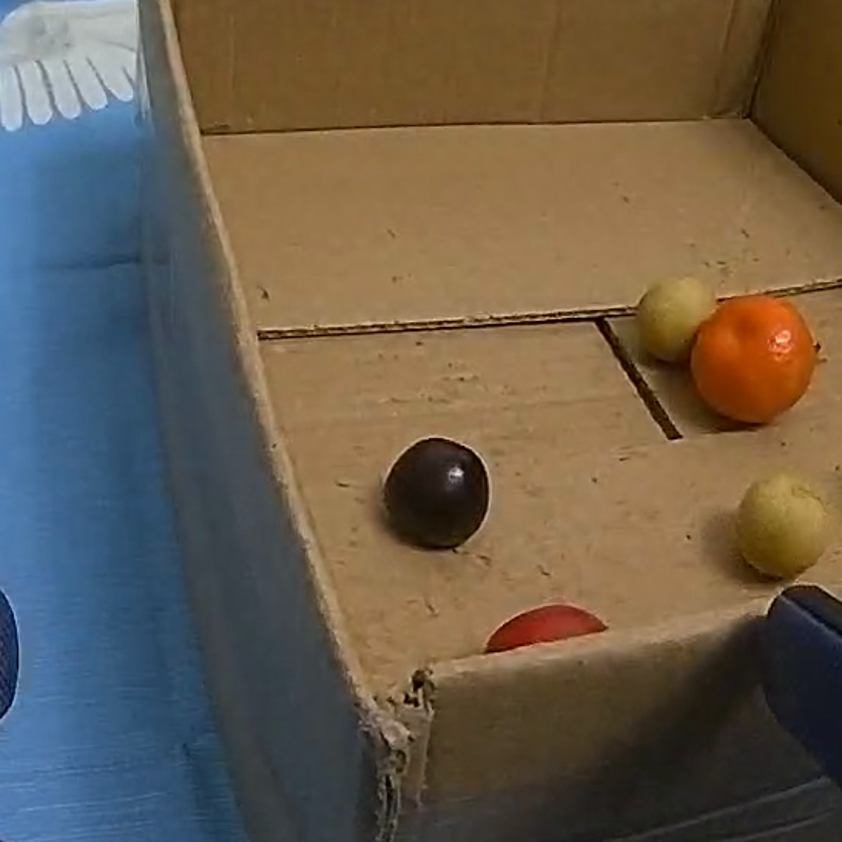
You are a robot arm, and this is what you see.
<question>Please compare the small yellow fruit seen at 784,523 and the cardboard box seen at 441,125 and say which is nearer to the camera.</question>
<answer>The nearer one is the small yellow fruit.</answer>
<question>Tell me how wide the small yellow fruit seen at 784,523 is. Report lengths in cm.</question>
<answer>Just about 2.6 centimeters.</answer>
